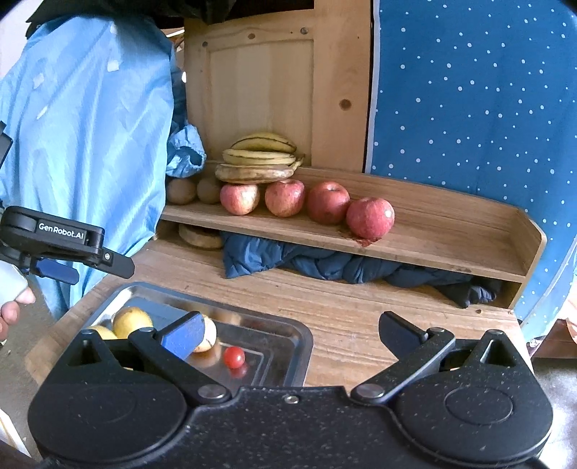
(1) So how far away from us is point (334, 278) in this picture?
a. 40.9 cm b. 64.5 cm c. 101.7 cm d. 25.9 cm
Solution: a
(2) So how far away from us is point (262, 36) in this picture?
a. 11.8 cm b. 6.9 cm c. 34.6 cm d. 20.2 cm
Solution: c
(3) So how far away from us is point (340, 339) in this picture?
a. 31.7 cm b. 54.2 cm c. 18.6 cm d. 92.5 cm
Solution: a
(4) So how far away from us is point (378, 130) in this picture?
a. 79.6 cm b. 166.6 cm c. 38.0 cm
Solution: c
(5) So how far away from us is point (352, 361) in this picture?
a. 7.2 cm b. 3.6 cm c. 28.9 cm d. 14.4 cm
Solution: c
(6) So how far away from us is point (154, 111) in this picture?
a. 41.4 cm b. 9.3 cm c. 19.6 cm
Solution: a
